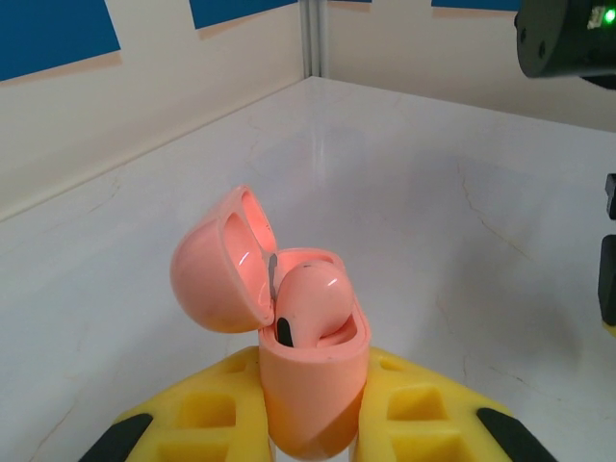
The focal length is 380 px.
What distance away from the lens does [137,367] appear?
0.270 meters

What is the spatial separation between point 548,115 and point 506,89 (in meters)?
0.075

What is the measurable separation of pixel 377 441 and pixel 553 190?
0.445 meters

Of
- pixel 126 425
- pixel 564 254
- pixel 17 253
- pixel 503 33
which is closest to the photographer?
pixel 126 425

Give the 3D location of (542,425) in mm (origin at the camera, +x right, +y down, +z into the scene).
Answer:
(139, 117, 223)

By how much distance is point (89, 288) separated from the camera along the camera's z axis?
334 millimetres

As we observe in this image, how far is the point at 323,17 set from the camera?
73.3cm

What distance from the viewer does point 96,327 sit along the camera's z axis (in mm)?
299

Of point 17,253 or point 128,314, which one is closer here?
point 128,314

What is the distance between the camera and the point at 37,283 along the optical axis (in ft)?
1.122

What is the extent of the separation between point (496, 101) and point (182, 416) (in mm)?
696

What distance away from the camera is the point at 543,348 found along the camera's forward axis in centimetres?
26.3

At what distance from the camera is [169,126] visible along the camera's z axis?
1.930 feet

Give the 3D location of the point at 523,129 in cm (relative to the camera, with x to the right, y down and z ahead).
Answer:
(30.3, -14.3, 53.0)

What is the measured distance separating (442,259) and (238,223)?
0.960ft

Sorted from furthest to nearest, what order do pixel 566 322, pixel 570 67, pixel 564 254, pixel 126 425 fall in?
pixel 564 254
pixel 566 322
pixel 570 67
pixel 126 425

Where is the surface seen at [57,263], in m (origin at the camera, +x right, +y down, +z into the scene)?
(-0.243, 0.032, 0.363)

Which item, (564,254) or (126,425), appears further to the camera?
(564,254)

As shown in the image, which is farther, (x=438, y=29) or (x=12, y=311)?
(x=438, y=29)

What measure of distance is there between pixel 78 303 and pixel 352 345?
1.070 feet

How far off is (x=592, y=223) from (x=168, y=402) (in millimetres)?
425

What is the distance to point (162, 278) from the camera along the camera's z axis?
1.110ft

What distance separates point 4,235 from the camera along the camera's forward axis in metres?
0.403
